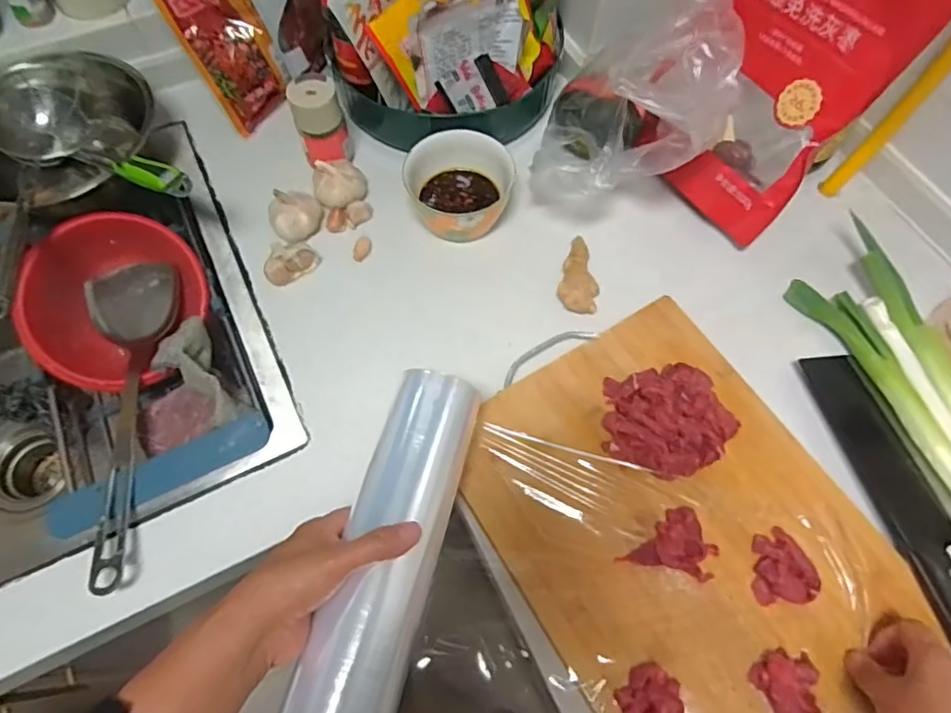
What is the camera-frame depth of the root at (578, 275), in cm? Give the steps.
Opposite edges: (581, 236), (568, 311)
Physical size across the line of sight: about 7.7 cm
Size in pixels = sqrt((581 - 568)^2 + (311 - 236)^2) = 76 px
Focal length: about 570 px
Distance = focal length * physical size / size in pixels = 570 * 7.7 / 76 = 57.8 cm
